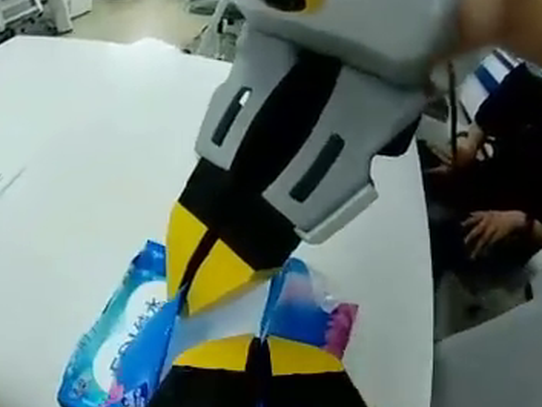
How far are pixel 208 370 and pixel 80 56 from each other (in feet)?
2.54

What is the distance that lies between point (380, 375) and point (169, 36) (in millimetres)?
2947

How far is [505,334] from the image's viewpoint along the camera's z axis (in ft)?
0.79

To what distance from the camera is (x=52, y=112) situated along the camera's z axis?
448mm

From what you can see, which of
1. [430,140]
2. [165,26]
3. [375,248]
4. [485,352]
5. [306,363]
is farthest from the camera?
[165,26]

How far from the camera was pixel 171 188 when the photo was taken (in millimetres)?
386

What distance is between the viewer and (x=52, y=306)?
25.5 cm

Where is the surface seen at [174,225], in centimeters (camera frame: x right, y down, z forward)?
(-4.2, 1.0, 13.7)

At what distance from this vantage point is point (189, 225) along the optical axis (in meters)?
0.13

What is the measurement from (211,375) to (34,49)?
92.2 cm

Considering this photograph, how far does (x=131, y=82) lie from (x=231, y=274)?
554mm

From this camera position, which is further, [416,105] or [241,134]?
[241,134]

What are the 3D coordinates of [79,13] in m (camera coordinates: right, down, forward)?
(-2.082, -2.044, 2.609)

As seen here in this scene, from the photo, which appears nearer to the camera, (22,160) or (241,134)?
(241,134)

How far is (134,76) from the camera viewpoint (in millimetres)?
563

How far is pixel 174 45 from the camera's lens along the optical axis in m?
2.37

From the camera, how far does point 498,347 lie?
0.792 feet

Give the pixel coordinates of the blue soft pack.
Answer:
(120, 343)
